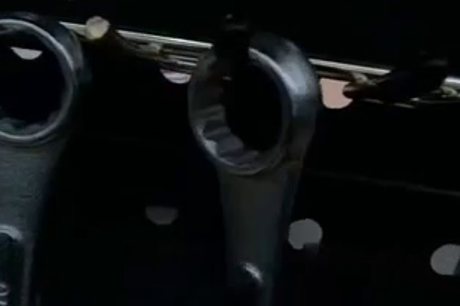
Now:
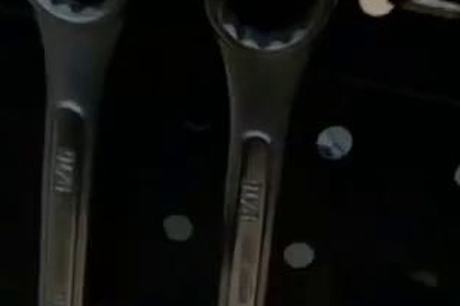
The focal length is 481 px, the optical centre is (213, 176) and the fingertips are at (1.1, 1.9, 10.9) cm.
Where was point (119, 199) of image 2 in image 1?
[71, 304]
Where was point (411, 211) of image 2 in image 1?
[391, 299]
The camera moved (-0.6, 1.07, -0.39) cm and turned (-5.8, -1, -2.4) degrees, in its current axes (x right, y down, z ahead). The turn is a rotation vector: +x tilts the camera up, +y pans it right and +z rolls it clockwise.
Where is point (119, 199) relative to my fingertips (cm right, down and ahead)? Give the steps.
Match in image 1: (71, 304)
Lens distortion: small
Without the rotation = (71, 304) rotated by (5.8, 1, 2.4) degrees = (79, 247)
Parallax in y = 247 − 199 = 48 px
Pixels from centre = 247 − 176 = 71 px
Depth = (focal length × move down − pixels from centre × move ahead) / parallax = (481 × 1.07 − 71 × (-0.39)) / 48 = (514.67 − (-27.69)) / 48 = 542.36 / 48 = 11.3 cm
Right of the camera = (x − centre x) × depth / focal length = (119 − 213) × 11.3 / 481 = -2.2 cm
Down from the camera = (y − centre y) × depth / focal length = (199 − 176) × 11.3 / 481 = 0.5 cm
From the fingertips = (right, down, depth) − fingertips = (-2.2, 0.5, 11.3) − (1.1, 1.9, 10.9) = (-3.3, -1.4, 0.4) cm
Is that point where the fingertips would close? maybe
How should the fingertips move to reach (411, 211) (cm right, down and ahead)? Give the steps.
Match in image 1: (391, 299)
Lens distortion: small
Without the rotation = (391, 299) rotated by (5.8, 1, 2.4) degrees = (392, 256)
Parallax in y = 256 − 211 = 45 px
Pixels from centre = 256 − 176 = 80 px
Depth = (focal length × move down − pixels from centre × move ahead) / parallax = (481 × 1.07 − 80 × (-0.39)) / 45 = (514.67 − (-31.2)) / 45 = 545.87 / 45 = 12.1 cm
Right of the camera = (x − centre x) × depth / focal length = (411 − 213) × 12.1 / 481 = 5.0 cm
Down from the camera = (y − centre y) × depth / focal length = (211 − 176) × 12.1 / 481 = 0.9 cm
From the fingertips = (right, down, depth) − fingertips = (5.0, 0.9, 12.1) − (1.1, 1.9, 10.9) = (3.9, -1.0, 1.2) cm
Is that point where the fingertips would close? maybe
